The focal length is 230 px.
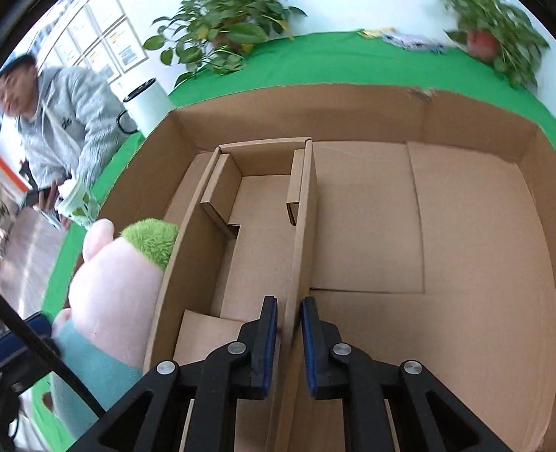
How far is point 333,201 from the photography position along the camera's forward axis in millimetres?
202

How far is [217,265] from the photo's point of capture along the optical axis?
0.182 meters

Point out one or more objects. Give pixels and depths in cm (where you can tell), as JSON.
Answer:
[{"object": "cardboard box", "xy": [477, 117]}, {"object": "green worktop", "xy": [326, 67], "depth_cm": 40.3}, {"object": "plush pig", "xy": [114, 295]}, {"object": "cardboard divider", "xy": [301, 223], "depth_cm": 14.4}]

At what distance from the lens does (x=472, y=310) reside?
0.120 m

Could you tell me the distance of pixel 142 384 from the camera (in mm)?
52

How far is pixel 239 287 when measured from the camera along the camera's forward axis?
16.8 cm

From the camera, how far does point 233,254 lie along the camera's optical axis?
7.48 inches

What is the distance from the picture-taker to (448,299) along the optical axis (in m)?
0.131

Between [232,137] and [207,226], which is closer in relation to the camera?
[207,226]

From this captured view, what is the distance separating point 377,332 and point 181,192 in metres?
0.241

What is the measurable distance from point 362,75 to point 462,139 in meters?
0.252

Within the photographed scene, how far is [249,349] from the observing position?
0.076 m

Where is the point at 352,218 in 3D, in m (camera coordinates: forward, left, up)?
(0.188, -0.062, 0.007)

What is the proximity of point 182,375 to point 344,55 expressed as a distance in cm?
63.1

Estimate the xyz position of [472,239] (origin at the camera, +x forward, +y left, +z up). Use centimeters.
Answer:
(14.8, -16.6, -0.8)

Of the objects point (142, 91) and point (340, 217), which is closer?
point (340, 217)

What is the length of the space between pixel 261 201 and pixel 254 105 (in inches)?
4.37
